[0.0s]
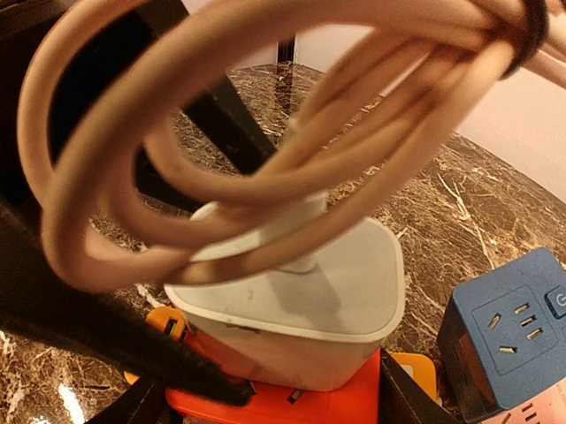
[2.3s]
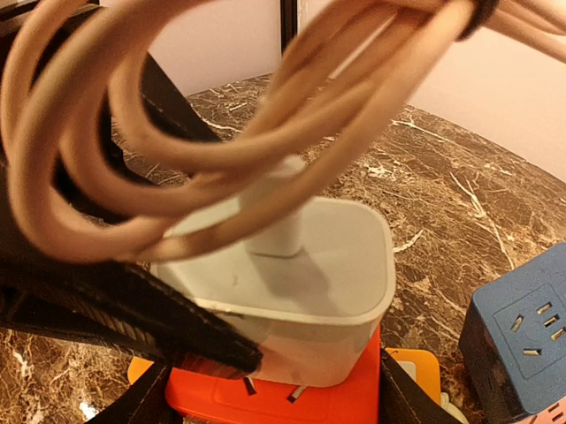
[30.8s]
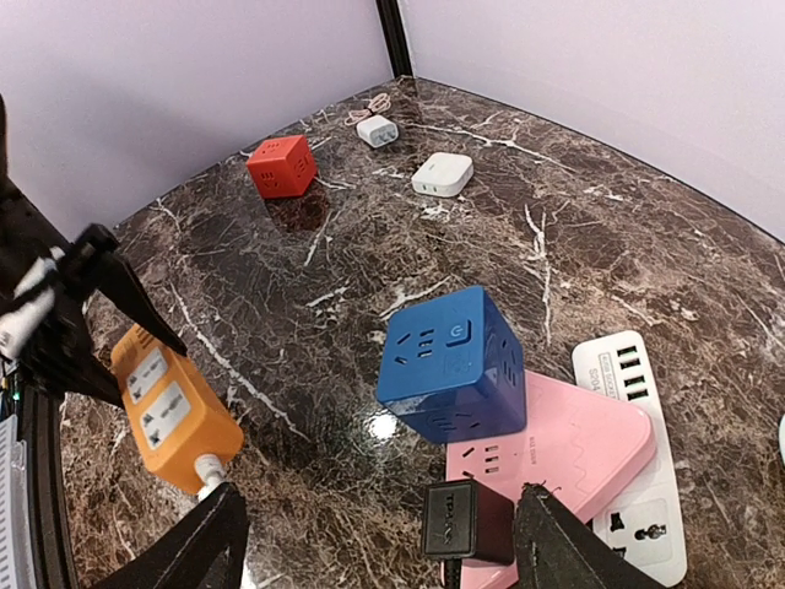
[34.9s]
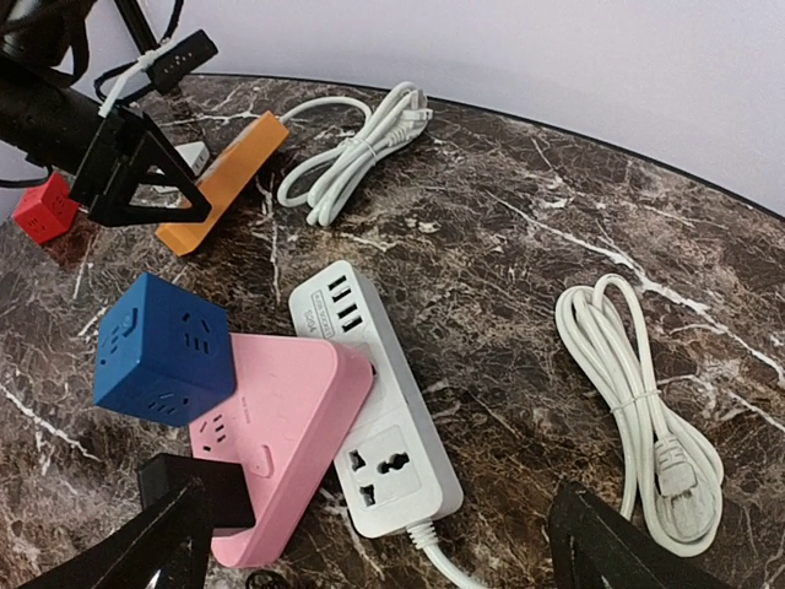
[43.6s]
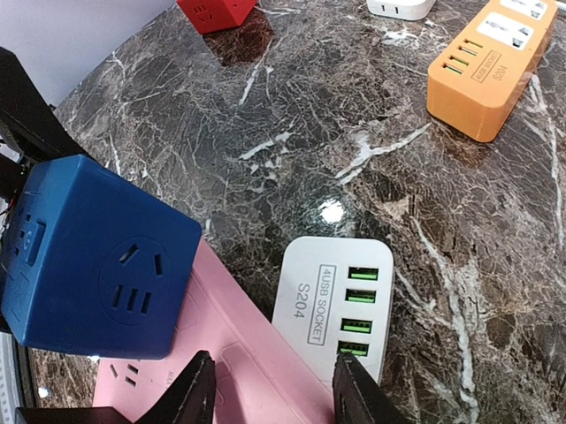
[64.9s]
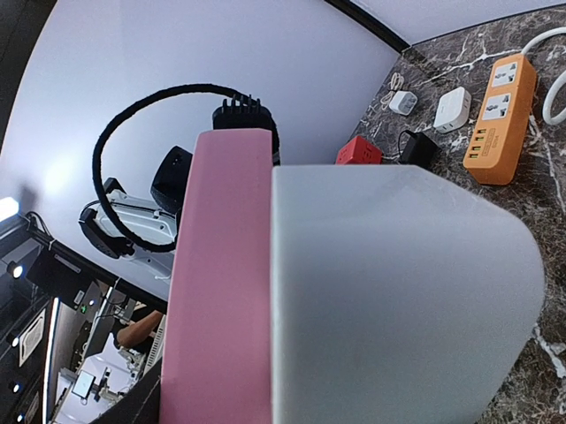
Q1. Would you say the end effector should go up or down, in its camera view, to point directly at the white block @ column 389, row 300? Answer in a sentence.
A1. It has to go up to point at the white block @ column 389, row 300.

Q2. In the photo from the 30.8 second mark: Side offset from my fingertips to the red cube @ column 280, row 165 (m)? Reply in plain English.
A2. Roughly 0.121 m to the left for the red cube @ column 280, row 165.

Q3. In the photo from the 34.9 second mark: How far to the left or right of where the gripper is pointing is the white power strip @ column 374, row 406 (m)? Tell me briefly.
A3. Best guess: 0.004 m to the left.

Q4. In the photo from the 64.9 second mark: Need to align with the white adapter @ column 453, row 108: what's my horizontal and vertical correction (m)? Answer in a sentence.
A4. Move 0.240 m to the right and 0.066 m up.

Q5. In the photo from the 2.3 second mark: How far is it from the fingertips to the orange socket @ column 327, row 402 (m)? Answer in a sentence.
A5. Distance is 0.031 m.

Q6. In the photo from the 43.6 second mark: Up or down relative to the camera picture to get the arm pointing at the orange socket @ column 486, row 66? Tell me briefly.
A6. Up in the wrist-cam view.

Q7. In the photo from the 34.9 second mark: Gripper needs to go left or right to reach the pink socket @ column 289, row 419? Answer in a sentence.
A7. The answer is left.

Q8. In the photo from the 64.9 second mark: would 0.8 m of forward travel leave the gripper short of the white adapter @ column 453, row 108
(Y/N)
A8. N

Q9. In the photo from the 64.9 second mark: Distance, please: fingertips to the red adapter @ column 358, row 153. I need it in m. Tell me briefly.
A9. Around 0.448 m, I'd say.

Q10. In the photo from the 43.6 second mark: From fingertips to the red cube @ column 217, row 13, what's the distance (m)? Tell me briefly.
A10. Around 0.329 m to the red cube @ column 217, row 13.

